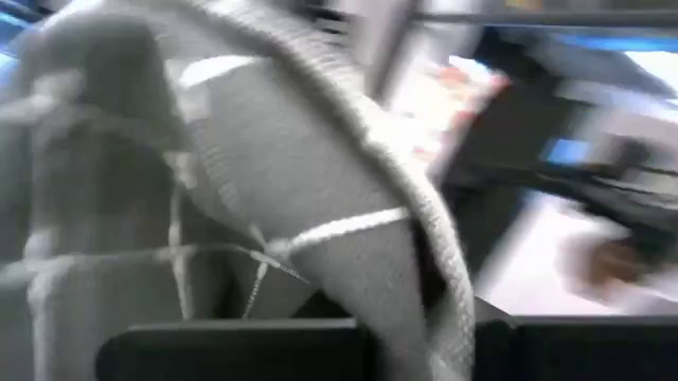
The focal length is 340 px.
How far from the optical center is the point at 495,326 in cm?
3.9

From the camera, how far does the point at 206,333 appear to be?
0.035 metres

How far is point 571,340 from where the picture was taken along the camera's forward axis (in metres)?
0.035

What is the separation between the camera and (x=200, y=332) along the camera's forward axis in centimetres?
3.5

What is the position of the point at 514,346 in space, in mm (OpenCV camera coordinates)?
(18, 16, 35)

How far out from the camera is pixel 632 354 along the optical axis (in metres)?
0.035

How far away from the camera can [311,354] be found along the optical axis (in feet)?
0.116

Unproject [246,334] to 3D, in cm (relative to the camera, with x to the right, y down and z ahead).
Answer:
(-1.0, 1.4, 3.5)

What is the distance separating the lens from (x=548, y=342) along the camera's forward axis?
35 mm

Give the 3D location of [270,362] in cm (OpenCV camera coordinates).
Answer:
(-0.8, 1.8, 3.6)

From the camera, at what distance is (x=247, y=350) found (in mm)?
35

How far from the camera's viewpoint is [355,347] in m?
0.035
